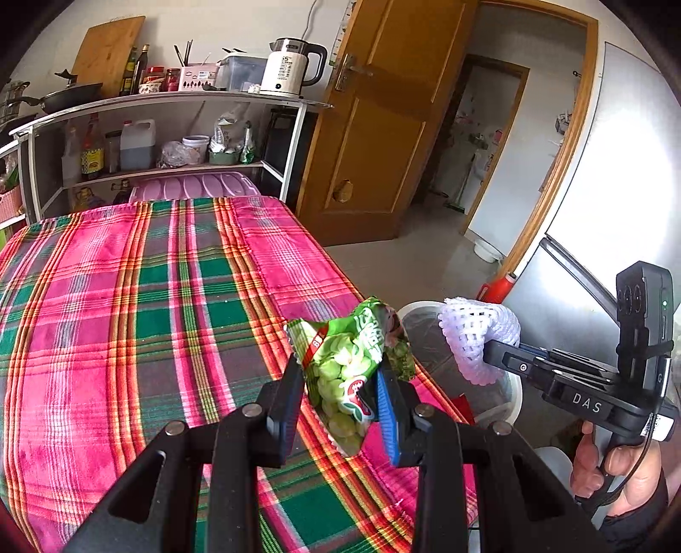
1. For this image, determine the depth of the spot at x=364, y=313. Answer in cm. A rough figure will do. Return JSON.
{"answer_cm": 11}
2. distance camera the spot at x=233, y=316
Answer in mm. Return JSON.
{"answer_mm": 236}
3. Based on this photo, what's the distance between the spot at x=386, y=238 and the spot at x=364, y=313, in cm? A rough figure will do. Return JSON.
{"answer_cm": 163}
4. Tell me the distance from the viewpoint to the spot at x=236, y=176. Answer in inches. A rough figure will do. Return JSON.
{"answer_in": 42}
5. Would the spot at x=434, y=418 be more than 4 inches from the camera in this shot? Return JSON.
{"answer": false}
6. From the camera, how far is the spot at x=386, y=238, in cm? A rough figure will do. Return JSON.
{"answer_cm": 167}
